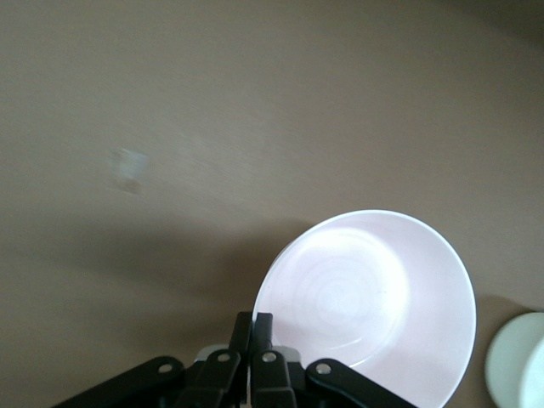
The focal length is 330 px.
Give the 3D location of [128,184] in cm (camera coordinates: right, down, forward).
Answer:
(-10.2, -1.7, 23.0)

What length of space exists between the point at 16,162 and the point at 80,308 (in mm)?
106

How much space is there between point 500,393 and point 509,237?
0.13 m

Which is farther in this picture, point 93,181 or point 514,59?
point 514,59

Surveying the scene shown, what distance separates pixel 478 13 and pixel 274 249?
26.5cm

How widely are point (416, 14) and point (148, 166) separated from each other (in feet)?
0.81

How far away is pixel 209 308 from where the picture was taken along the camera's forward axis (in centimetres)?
24.3

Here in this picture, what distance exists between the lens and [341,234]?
0.603 ft

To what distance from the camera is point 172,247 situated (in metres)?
0.24

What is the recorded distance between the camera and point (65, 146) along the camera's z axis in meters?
0.22

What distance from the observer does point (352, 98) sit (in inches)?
10.24

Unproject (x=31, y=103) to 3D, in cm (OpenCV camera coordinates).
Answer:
(-16.1, -6.9, 21.7)

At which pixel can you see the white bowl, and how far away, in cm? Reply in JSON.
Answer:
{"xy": [518, 365], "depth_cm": 25.7}

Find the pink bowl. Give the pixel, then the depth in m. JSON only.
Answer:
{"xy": [367, 306], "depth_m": 0.191}

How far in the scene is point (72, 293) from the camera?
22.5 centimetres

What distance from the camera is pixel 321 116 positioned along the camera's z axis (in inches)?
10.07

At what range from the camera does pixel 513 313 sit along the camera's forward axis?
11.64 inches

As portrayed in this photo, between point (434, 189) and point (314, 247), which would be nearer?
point (314, 247)

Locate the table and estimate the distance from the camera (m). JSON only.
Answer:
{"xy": [254, 101], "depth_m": 0.245}

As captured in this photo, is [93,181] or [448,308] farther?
[93,181]
